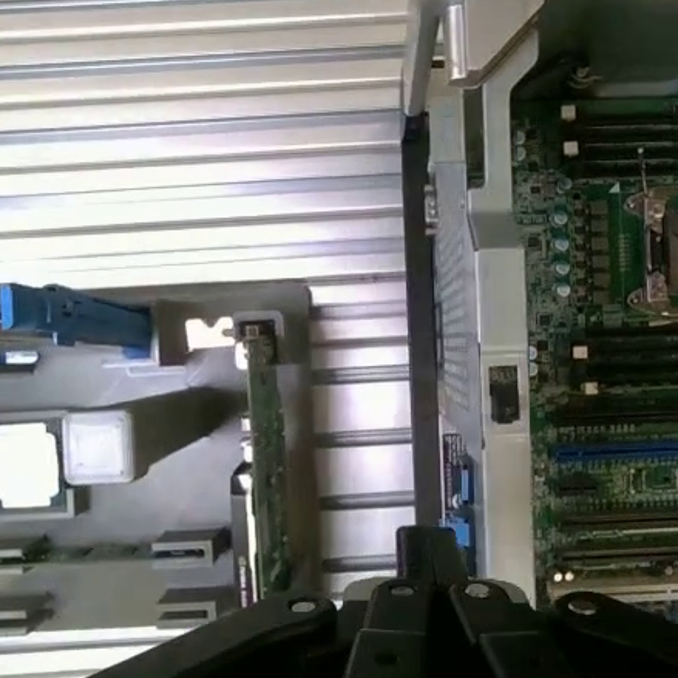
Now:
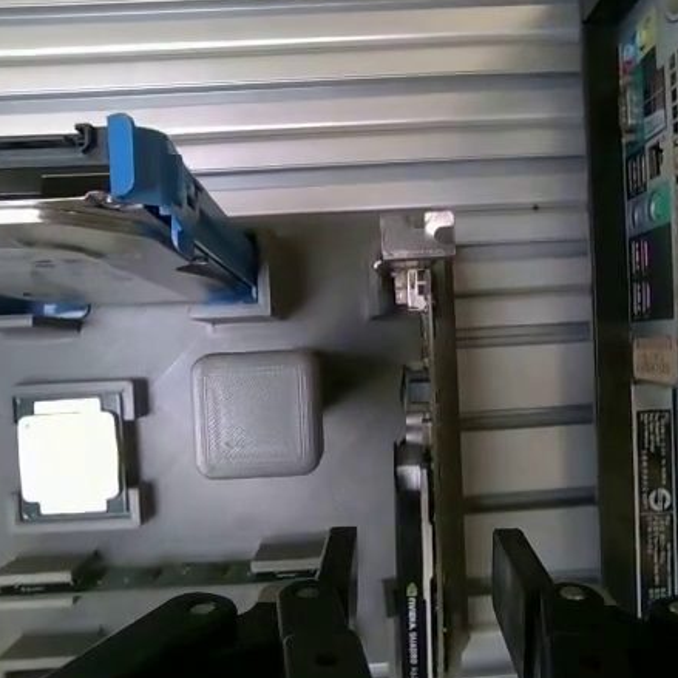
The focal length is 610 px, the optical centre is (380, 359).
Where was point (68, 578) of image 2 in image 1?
[20, 553]
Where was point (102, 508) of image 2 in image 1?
[47, 504]
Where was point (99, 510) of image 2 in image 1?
[45, 505]
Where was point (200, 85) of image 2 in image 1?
[121, 188]
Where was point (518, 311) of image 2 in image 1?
[360, 356]
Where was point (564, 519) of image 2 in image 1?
[395, 515]
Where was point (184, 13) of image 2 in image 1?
[109, 134]
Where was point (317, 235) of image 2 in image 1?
[207, 300]
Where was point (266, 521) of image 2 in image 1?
[169, 513]
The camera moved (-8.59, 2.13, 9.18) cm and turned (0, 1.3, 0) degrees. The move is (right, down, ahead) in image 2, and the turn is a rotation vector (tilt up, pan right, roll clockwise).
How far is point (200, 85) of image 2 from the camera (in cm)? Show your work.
Match in image 1: (121, 188)
Lens distortion: small
Corrected for the turn = (121, 188) rotated by (0, -1.3, 0) degrees = (105, 186)
Parallax in y = 186 - 85 = 101 px
Pixels from centre = 186 - 359 = -173 px
Depth = (focal length × move down - pixels from centre × move ahead) / parallax = (610 × 2.13 - (-173) × 9.18) / 101 = (1299.3 - (-1588.14)) / 101 = 2887.44 / 101 = 28.6 cm
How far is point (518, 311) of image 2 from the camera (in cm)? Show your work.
Match in image 1: (360, 356)
Lens distortion: small
Corrected for the turn = (360, 356) rotated by (0, -1.3, 0) degrees = (346, 356)
Parallax in x = 346 - 518 = -172 px
Pixels from centre = 346 - 380 = -34 px
Depth = (focal length × move right - pixels from centre × move ahead) / parallax = (610 × (-8.59) - (-34) × 9.18) / (-172) = (-5239.9 - (-312.12)) / (-172) = -4927.78 / (-172) = 28.6 cm
